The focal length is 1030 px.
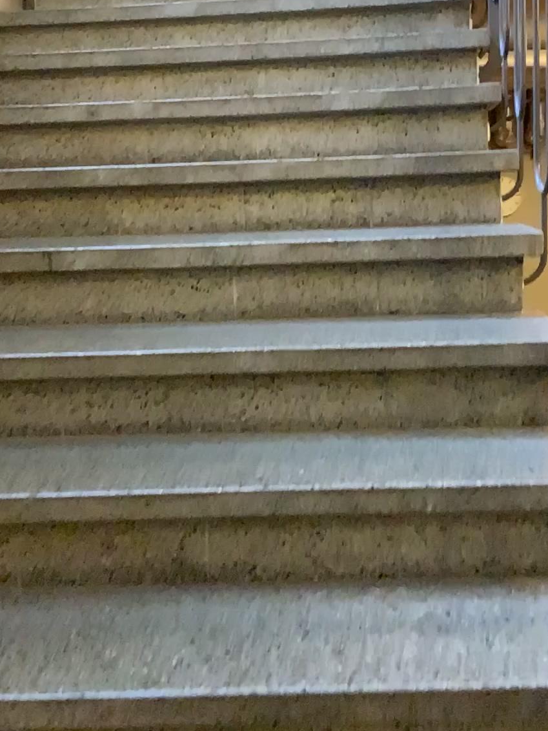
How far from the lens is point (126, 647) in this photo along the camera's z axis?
4.81 feet

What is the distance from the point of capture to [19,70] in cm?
301

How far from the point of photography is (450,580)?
1.63 metres

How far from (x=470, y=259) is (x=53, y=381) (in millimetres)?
876

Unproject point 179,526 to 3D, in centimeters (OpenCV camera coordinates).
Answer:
(-15, 25, 165)

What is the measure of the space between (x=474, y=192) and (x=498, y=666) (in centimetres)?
127

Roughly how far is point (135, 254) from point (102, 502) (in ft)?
2.49

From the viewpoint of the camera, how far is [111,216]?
2462 mm

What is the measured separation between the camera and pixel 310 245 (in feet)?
7.05

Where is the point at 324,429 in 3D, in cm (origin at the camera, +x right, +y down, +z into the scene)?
(9, 11, 187)

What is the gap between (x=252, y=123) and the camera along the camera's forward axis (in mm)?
2641

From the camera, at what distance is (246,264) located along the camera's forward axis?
86.2 inches

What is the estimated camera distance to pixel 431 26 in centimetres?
304

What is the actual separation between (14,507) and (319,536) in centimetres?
48

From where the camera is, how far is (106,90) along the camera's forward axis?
284cm

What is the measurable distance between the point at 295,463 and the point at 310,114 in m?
1.24

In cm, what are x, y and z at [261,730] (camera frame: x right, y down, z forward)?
(-2, 47, 138)
